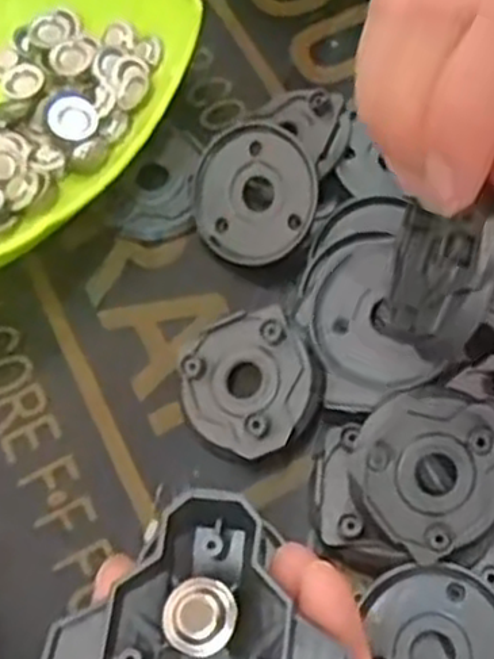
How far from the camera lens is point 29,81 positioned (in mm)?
307

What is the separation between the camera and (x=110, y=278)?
0.937 ft

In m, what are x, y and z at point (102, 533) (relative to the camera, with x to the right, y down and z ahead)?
(-0.038, 0.055, 0.255)

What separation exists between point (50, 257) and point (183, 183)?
47 millimetres

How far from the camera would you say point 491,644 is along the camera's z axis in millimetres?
220

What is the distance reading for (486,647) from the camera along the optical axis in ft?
0.722

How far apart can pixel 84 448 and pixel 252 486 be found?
0.162ft

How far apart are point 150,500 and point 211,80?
0.145 meters

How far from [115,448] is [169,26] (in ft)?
0.455

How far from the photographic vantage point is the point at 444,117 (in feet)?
0.548

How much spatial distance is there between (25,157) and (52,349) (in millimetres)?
65

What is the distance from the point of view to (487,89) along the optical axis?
15.9 centimetres

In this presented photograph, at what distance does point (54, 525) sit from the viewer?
257mm

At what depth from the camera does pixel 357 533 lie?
233mm

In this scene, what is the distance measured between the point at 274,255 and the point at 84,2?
0.119 metres

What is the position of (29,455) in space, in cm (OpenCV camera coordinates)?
(-6.1, 3.5, 26.6)

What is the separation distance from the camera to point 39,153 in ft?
0.972

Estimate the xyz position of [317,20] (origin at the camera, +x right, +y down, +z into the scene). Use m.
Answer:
(0.025, -0.111, 0.317)
